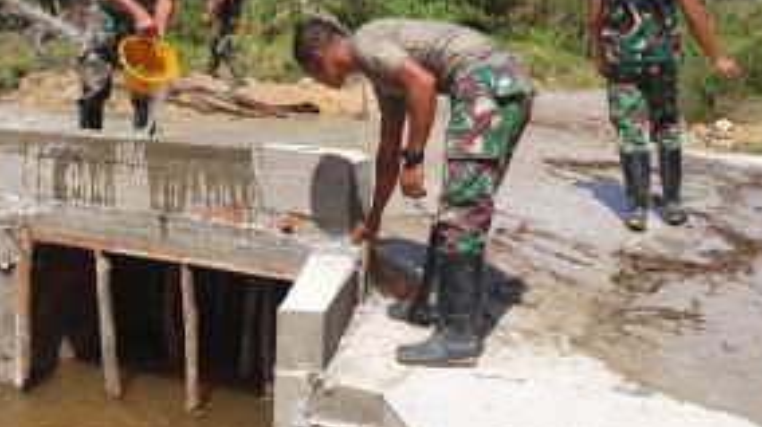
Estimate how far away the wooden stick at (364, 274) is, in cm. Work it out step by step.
Edge pixels: (365, 238), (365, 301)
Real size ≈ 29.6 cm
Size in pixels = 301 − 238 = 63 px
Focal length ≈ 1040 px
Depth = focal length × real size / size in pixels = 1040 × 29.6 / 63 = 488.6 cm
